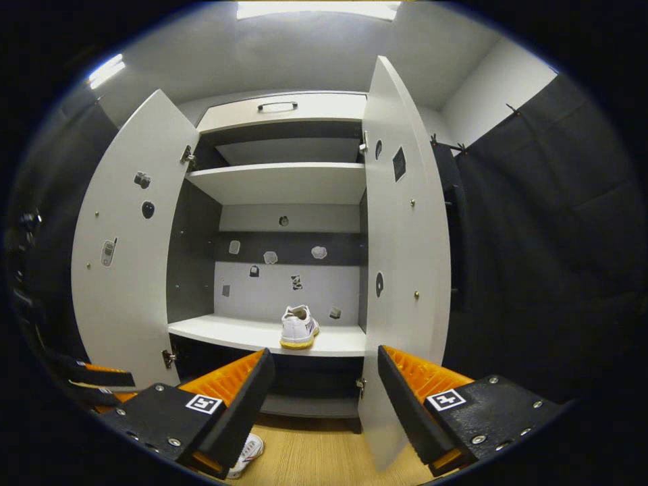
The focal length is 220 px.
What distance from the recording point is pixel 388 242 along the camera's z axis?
0.960 ft

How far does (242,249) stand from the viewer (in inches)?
28.69

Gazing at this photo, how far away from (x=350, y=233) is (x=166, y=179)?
1.990 ft

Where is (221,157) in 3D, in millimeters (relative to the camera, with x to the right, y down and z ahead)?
(-367, -349, 655)

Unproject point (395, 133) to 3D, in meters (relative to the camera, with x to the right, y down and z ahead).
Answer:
(0.094, -0.165, 0.241)

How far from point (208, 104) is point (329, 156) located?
191.9 cm

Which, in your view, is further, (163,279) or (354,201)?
(354,201)

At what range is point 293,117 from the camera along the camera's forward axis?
19.23 inches

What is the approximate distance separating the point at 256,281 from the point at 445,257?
66.6cm

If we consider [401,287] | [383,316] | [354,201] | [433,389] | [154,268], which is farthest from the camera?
[354,201]

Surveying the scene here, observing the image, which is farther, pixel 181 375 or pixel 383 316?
pixel 181 375

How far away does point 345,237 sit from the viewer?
2.454 ft

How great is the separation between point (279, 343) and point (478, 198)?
1.130m

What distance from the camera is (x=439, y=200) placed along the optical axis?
0.164m

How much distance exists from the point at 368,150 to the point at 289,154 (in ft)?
1.204

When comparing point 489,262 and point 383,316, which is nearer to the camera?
point 383,316

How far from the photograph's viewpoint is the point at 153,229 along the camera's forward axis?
0.380 m

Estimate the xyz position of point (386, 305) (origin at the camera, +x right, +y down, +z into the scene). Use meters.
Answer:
(0.089, 0.100, 0.285)

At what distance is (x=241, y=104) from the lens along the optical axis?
0.507m

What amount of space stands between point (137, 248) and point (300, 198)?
52.7cm

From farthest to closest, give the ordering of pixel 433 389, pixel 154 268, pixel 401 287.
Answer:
pixel 154 268 → pixel 401 287 → pixel 433 389

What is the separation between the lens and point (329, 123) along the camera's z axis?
0.509 m

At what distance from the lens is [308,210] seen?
76.5 centimetres
